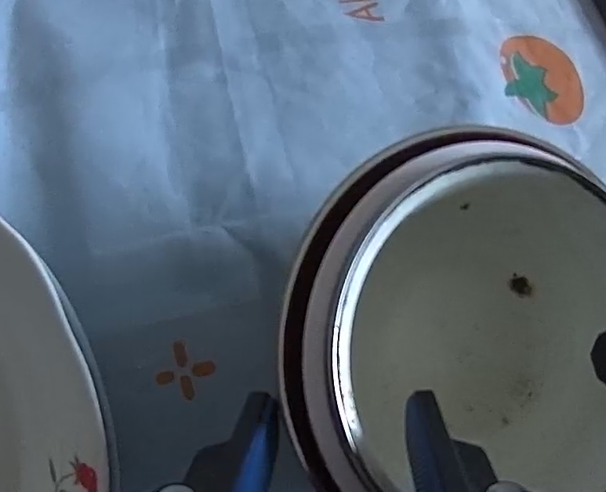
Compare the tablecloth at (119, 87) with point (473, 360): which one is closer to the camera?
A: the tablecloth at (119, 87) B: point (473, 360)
B
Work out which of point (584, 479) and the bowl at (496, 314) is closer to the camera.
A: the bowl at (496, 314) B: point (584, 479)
B
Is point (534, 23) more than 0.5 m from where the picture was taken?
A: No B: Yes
A
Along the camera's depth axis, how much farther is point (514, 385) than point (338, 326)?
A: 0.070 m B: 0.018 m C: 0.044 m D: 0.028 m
C
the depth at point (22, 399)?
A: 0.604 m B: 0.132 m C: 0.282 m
B
